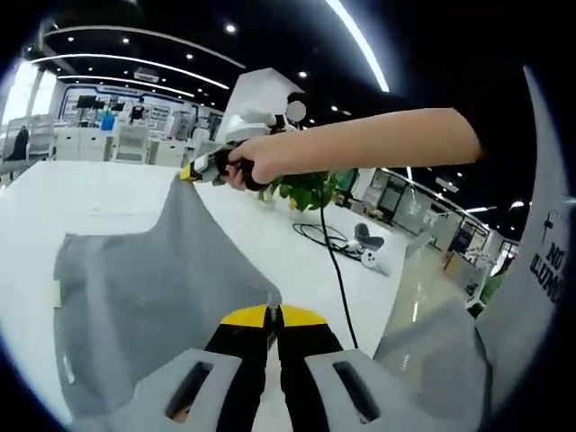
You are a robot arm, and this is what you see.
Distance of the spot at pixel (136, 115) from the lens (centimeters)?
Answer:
The range from the camera to the spot at pixel (136, 115) is 373.8 centimeters.
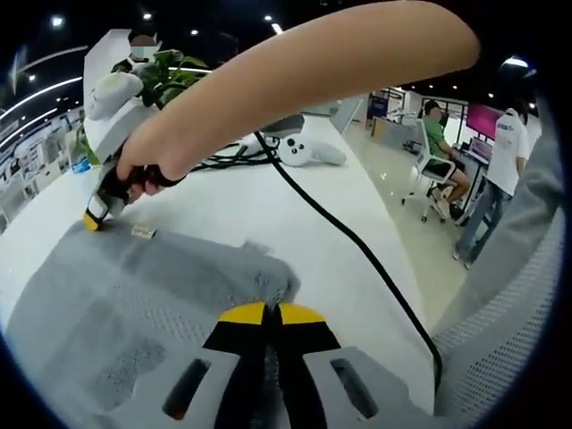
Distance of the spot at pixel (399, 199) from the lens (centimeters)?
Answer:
The range from the camera to the spot at pixel (399, 199) is 217.5 centimeters.
